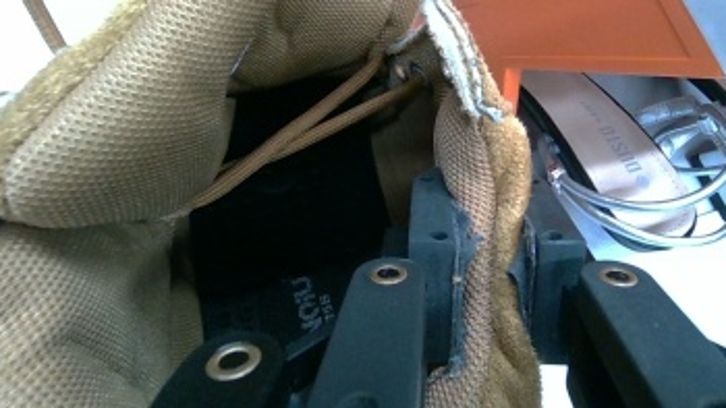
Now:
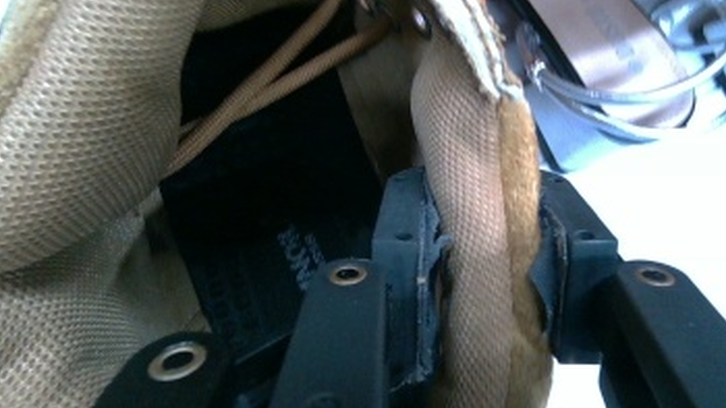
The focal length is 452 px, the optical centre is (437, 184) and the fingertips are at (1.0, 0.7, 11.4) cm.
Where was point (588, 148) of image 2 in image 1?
[600, 250]
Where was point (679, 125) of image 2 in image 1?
[683, 235]
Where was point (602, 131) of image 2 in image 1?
[614, 234]
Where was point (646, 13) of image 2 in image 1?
[650, 136]
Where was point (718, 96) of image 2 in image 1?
[715, 216]
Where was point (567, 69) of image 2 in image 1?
[581, 176]
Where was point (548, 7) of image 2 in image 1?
[567, 123]
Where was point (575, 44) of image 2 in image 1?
[590, 156]
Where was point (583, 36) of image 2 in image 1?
[597, 150]
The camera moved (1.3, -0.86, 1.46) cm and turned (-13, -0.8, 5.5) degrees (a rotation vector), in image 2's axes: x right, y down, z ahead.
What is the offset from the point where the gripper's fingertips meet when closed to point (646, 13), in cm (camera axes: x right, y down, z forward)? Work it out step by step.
Same point in image 1: (650, 136)
Lens distortion: small
With the camera's turn undone = (650, 136) rotated by (13, 0.8, -5.5) degrees = (659, 5)
Shift in x = 659 - 646 = 13 px
Pixels from centre = 659 - 437 = 222 px
Depth = (focal length * move right - pixels from centre * move ahead) / shift = (452 * 1.3 - 222 * 1.46) / 13 = (587.6 - 324.12) / 13 = 263.48 / 13 = 20.3 cm
Right of the camera = (x - centre x) * depth / focal length = (646 - 437) * 20.3 / 452 = 9.4 cm
Down from the camera = (y - centre y) * depth / focal length = (13 - 184) * 20.3 / 452 = -7.7 cm
From the fingertips = (right, down, depth) - fingertips = (9.4, -7.7, 20.3) - (1.0, 0.7, 11.4) = (8.4, -8.4, 8.9) cm
Would the fingertips close on that exact spot? no
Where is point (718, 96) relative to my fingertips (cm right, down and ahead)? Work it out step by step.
Same point in image 1: (715, 216)
Lens distortion: small, but the parallax is too slight for a reliable depth
Estimated depth ≈ 25.5 cm
Right of the camera ≈ 16.0 cm
Down from the camera ≈ -5.1 cm
From the fingertips = (right, down, depth) - fingertips = (16.0, -5.1, 25.5) - (1.0, 0.7, 11.4) = (15.0, -5.8, 14.1) cm
Would the fingertips close on that exact spot? no
